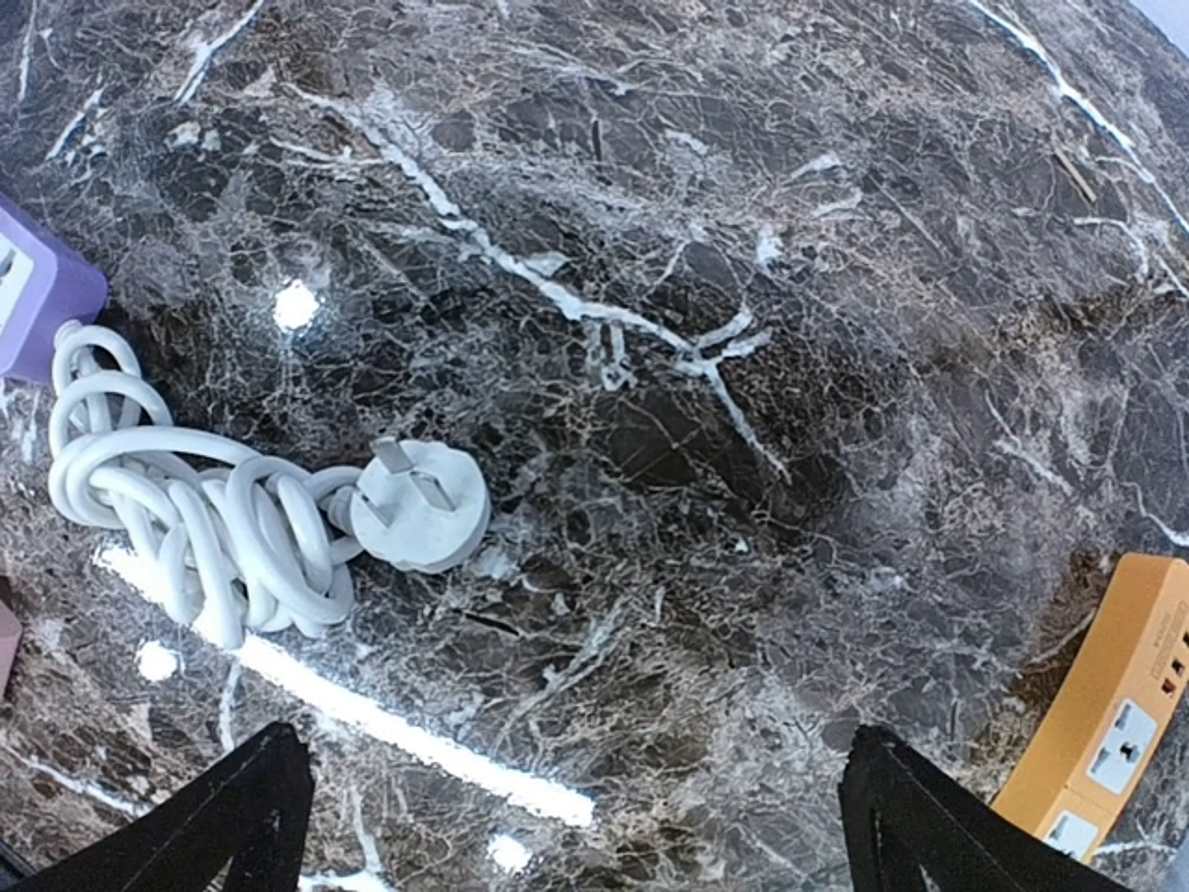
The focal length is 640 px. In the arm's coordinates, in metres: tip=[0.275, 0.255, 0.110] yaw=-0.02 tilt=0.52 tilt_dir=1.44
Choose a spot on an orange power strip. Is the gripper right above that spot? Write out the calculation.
Orange power strip: at (1071, 785)
Where the gripper would land: (560, 637)
Gap right in the image ≈ 0.191 m
Gap up in the image ≈ -0.071 m
Image right, in the arm's axes = (cos(yaw), sin(yaw)) = (cos(-0.02), sin(-0.02)) = (1.000, -0.020)
Image up, in the arm's axes = (-sin(yaw), cos(yaw)) = (0.020, 1.000)
Move = gap right × image right + gap up × image up = 0.191 × (1.000, -0.020) + (-0.071) × (0.020, 1.000) = (0.190, -0.075) m
New position = tip + move = (0.275, 0.255) + (0.190, -0.075) = (0.465, 0.180) m
Length of the move = √(0.190² + (-0.075)²) = 0.204 m
Lined up (within 0.02 m)? 0.204 ≥ 0.02, so no
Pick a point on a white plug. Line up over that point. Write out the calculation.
White plug: at (418, 502)
Where the gripper would land: (560, 637)
Gap right in the image ≈ -0.036 m
Gap up in the image ≈ 0.042 m
Image right, in the arm's axes = (cos(yaw), sin(yaw)) = (cos(-0.02), sin(-0.02)) = (1.000, -0.020)
Image up, in the arm's axes = (-sin(yaw), cos(yaw)) = (0.020, 1.000)
Move = gap right × image right + gap up × image up = -0.036 × (1.000, -0.020) + 0.042 × (0.020, 1.000) = (-0.035, 0.043) m
New position = tip + move = (0.275, 0.255) + (-0.035, 0.043) = (0.240, 0.298) m
Length of the move = √((-0.035)² + 0.043²) = 0.055 m
Lined up to begin with (within 0.02 m)? 0.055 ≥ 0.02, so no
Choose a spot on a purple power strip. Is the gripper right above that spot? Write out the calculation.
Purple power strip: at (51, 287)
Where the gripper would land: (560, 637)
Gap right in the image ≈ -0.175 m
Gap up in the image ≈ 0.111 m
Image right, in the arm's axes = (cos(yaw), sin(yaw)) = (cos(-0.02), sin(-0.02)) = (1.000, -0.020)
Image up, in the arm's axes = (-sin(yaw), cos(yaw)) = (0.020, 1.000)
Move = gap right × image right + gap up × image up = -0.175 × (1.000, -0.020) + 0.111 × (0.020, 1.000) = (-0.173, 0.115) m
New position = tip + move = (0.275, 0.255) + (-0.173, 0.115) = (0.102, 0.370) m
Length of the move = √((-0.173)² + 0.115²) = 0.208 m
Lined up (within 0.02 m)? 0.208 ≥ 0.02, so no
